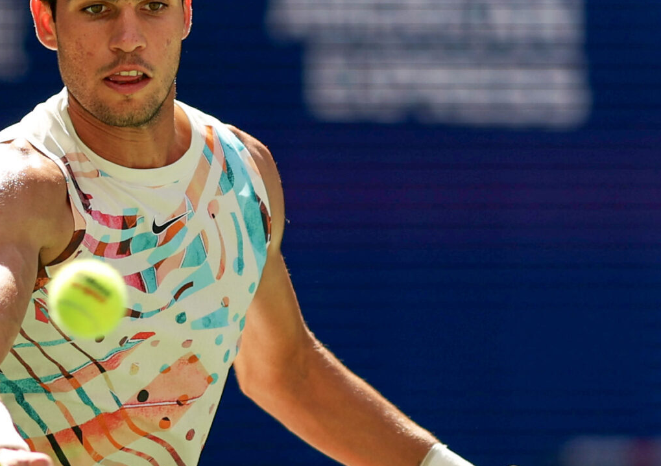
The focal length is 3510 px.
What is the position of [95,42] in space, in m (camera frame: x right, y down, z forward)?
(-0.43, -0.34, 6.32)

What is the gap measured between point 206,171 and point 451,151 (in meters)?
9.61

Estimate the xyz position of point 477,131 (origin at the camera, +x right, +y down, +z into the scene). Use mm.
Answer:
(686, -472, 16367)

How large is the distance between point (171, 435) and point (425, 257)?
974cm

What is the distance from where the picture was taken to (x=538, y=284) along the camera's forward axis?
16.4 meters

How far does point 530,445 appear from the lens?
53.4 feet

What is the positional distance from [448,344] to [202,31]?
1848 mm

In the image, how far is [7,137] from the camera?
6.28 meters

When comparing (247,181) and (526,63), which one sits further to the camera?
(526,63)

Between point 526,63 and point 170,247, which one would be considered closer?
point 170,247

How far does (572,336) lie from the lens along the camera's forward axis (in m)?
16.4

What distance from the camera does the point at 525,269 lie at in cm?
1641

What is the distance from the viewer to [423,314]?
16.3 metres

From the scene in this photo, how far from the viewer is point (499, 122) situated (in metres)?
16.4

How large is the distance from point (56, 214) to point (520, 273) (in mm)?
10358

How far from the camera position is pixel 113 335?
633cm

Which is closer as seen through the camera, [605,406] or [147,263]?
[147,263]

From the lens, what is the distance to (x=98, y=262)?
603 centimetres

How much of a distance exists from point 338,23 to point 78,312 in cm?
1062

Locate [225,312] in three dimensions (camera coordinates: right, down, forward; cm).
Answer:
(-20, 15, 669)

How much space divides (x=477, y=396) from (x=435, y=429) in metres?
0.26
